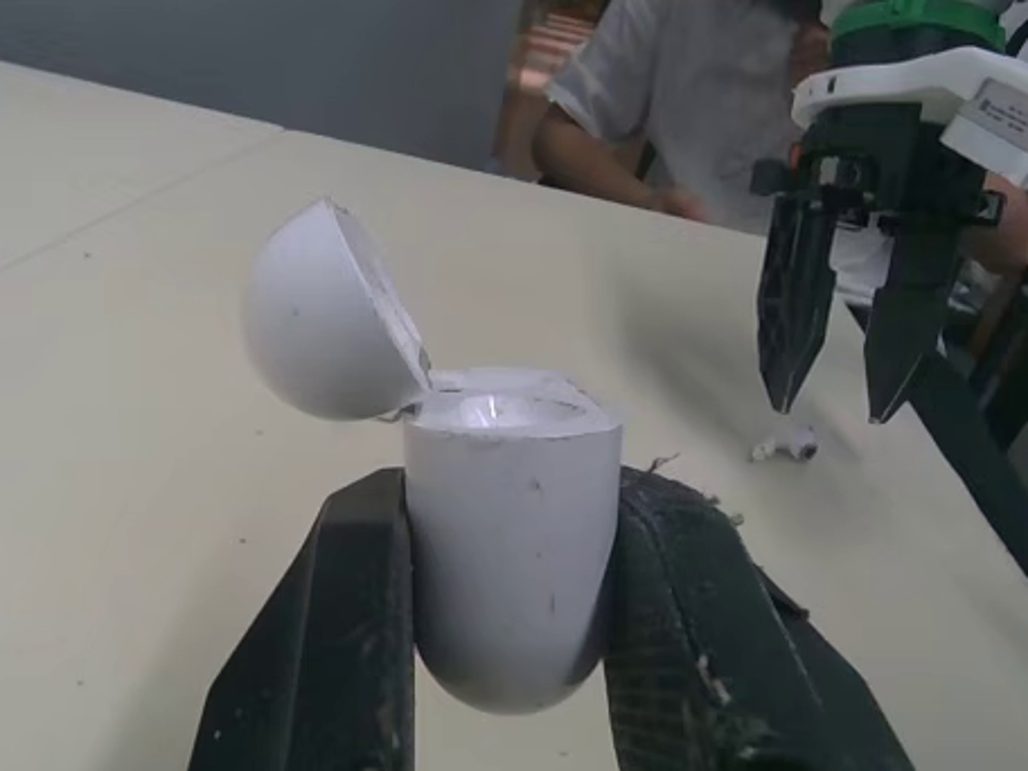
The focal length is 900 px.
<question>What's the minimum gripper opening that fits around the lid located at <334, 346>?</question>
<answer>0.015 metres</answer>
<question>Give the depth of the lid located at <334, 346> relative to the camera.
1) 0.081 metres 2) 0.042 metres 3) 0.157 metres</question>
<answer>1) 0.081 metres</answer>
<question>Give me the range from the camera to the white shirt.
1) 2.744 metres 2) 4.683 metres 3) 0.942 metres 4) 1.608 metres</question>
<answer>3) 0.942 metres</answer>
